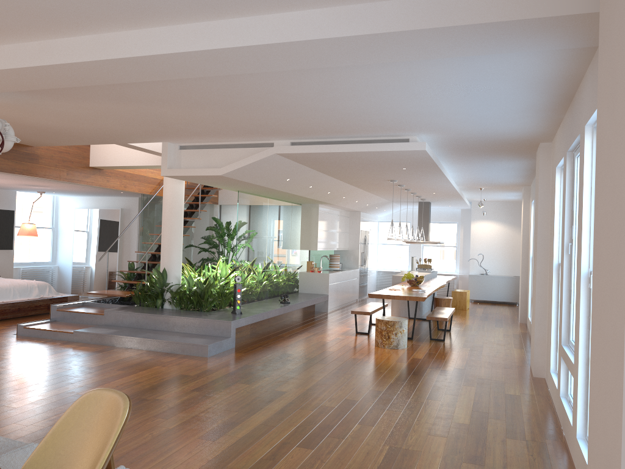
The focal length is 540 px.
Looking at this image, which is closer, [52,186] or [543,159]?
[543,159]

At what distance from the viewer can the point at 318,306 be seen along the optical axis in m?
11.4

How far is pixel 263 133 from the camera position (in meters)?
6.26

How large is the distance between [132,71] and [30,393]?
314 cm

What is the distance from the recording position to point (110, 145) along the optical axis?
8731 millimetres

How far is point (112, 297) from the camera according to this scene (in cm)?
950

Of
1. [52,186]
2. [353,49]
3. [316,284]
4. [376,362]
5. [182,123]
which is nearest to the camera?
[353,49]

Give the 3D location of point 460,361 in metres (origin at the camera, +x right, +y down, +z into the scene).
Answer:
(1.90, 1.63, 6.93)

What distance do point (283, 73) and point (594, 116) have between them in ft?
6.96

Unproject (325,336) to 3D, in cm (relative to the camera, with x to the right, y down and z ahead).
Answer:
(20, 159, 847)

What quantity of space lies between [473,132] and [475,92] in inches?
61.4

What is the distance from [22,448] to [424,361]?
468 centimetres

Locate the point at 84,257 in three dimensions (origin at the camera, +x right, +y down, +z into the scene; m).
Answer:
(-5.35, 0.54, 12.71)

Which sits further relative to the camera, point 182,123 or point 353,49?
point 182,123

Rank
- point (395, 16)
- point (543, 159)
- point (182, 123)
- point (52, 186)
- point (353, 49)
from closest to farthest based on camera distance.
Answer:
1. point (395, 16)
2. point (353, 49)
3. point (182, 123)
4. point (543, 159)
5. point (52, 186)

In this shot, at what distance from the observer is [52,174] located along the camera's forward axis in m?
8.14

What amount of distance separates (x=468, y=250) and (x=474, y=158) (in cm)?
815

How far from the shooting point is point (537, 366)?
6233mm

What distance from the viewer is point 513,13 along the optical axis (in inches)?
107

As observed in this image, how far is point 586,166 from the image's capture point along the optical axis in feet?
12.1

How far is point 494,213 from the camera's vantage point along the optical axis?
48.0ft

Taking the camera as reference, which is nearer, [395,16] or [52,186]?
[395,16]

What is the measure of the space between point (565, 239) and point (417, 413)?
78.7 inches
